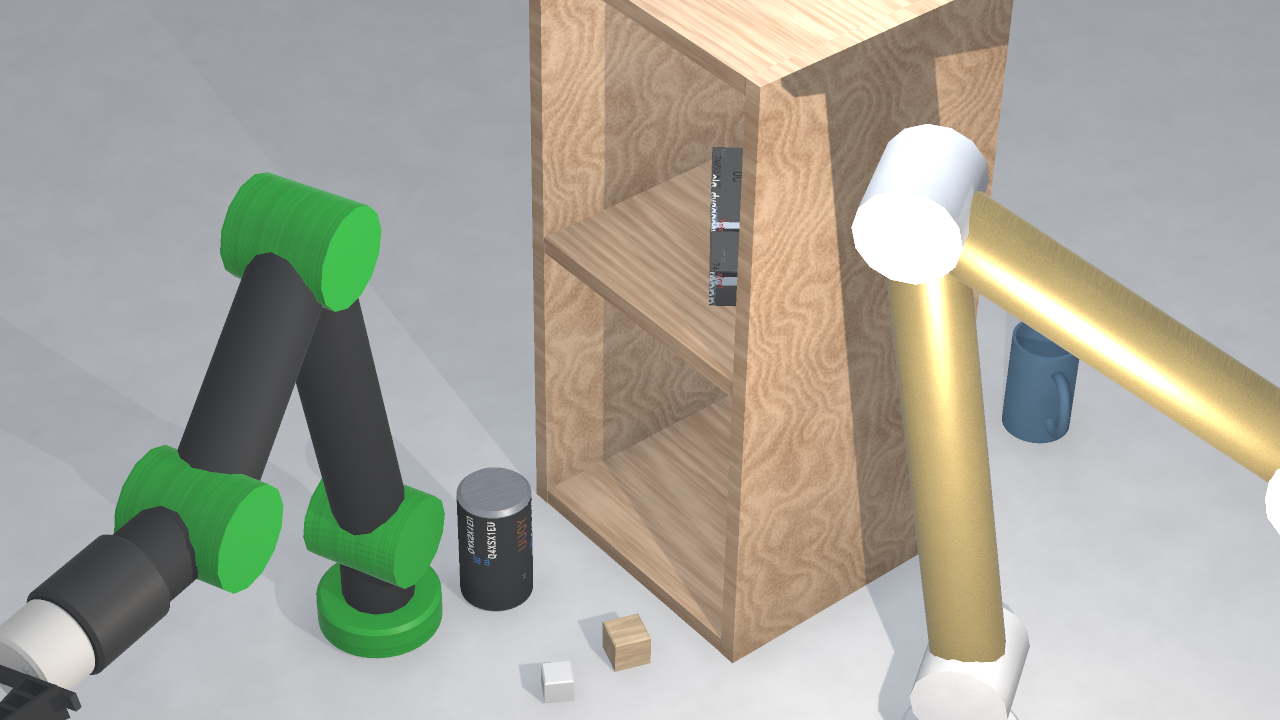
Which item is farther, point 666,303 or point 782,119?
point 666,303

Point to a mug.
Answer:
(1038,387)

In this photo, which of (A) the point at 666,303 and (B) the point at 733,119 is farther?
(B) the point at 733,119

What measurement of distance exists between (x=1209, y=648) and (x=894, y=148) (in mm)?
684

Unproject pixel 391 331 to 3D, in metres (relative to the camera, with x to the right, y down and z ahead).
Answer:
(-0.252, -0.029, 2.727)

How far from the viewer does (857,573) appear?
2427mm

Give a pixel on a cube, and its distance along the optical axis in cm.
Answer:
[557,682], 231.3 cm

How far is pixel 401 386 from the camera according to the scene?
265.9 cm

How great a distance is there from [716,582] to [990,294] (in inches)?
22.63

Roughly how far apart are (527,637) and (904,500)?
36.0 cm

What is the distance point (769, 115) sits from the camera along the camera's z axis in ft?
6.59

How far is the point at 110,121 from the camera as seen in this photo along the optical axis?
3.01m

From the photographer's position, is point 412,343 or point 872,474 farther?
point 412,343

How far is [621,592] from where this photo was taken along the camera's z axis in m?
2.44

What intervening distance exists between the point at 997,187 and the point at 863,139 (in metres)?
0.86

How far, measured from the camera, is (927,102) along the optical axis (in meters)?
2.13

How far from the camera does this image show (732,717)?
231.8 cm

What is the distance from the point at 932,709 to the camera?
219.3 centimetres

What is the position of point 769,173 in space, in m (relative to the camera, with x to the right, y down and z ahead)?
(0.099, -0.142, 2.046)
